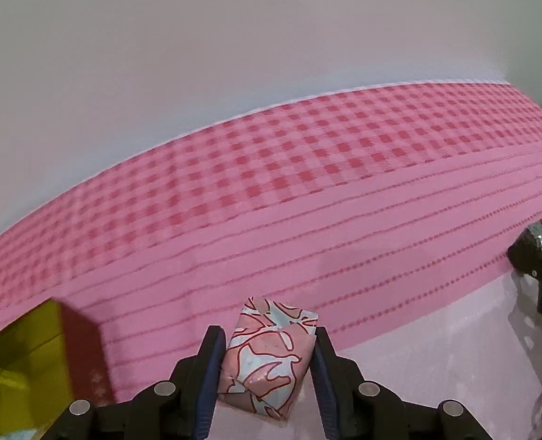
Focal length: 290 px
pixel [110, 158] depth from viewpoint (m): 0.337
pixel [221, 18] observed depth (m): 0.259
greater camera distance (pixel [140, 163], pixel [455, 152]): pixel [140, 163]
camera range to pixel [443, 387] (m): 0.128
range to pixel [274, 376] (m): 0.086
lens-to-pixel [264, 379] distance (m): 0.086
